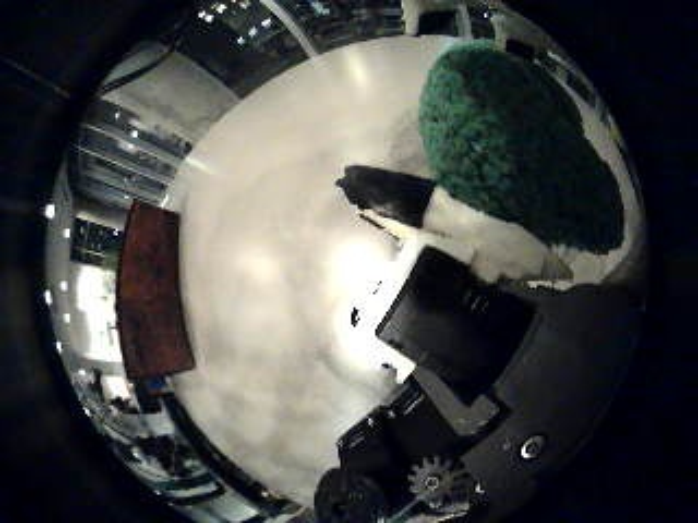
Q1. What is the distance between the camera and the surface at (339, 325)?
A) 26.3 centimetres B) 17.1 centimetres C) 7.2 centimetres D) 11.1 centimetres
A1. D

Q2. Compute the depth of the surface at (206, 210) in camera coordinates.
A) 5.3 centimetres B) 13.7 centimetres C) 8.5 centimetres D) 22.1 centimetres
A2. D

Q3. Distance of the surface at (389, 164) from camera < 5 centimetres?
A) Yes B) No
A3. B

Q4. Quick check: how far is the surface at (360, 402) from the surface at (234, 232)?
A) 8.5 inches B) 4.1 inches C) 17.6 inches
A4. A

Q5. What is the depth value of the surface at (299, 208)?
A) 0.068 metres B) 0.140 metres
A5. B

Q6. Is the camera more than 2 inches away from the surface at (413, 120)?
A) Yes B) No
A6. A

